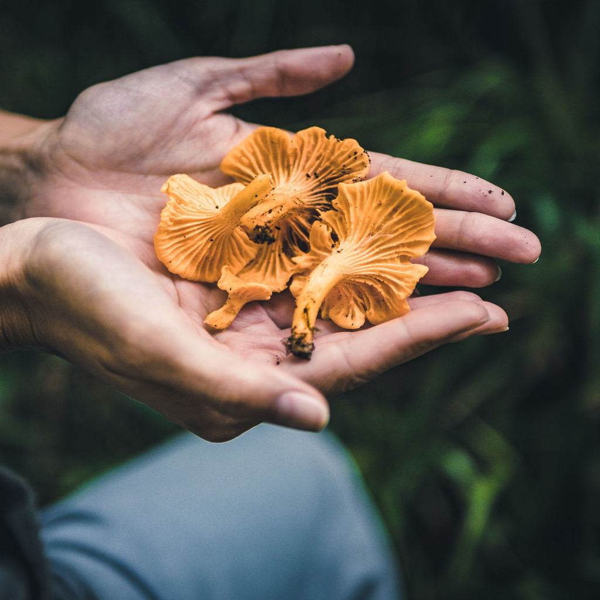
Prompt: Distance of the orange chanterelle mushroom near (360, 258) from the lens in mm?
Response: 272

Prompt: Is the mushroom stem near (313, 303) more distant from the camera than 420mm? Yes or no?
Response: No

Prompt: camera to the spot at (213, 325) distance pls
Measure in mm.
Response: 264

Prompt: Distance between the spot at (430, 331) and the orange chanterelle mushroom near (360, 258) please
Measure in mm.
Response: 50

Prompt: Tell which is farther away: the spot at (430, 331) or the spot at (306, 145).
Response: spot at (306, 145)

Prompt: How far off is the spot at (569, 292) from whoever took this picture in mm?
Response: 362

